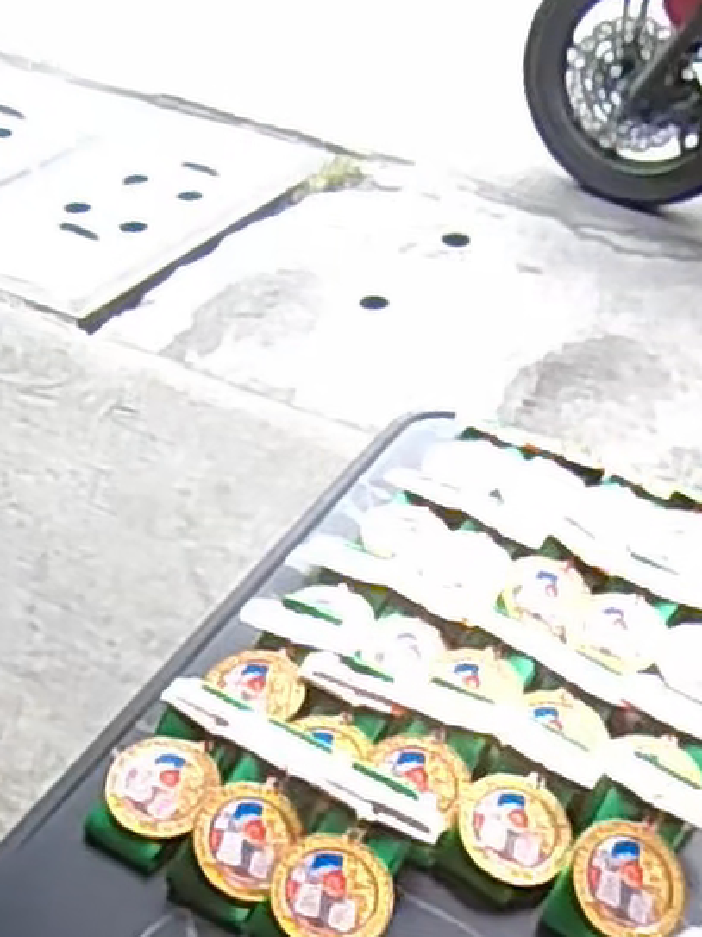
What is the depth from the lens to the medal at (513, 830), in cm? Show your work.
Edges: (514, 773), (514, 888)
Actual size across the line of sight ≈ 3.8 cm
Size in pixels = 888 - 773 = 115 px
Focal length ≈ 1280 px
Distance from the camera = focal length × actual size / size in pixels = 1280 × 3.8 / 115 = 42.3 cm
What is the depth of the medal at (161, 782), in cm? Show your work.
Edges: (103, 785), (219, 785)
Actual size across the line of sight ≈ 3.9 cm
Size in pixels = 219 - 103 = 116 px
Distance from the camera = focal length × actual size / size in pixels = 1280 × 3.9 / 116 = 43.0 cm
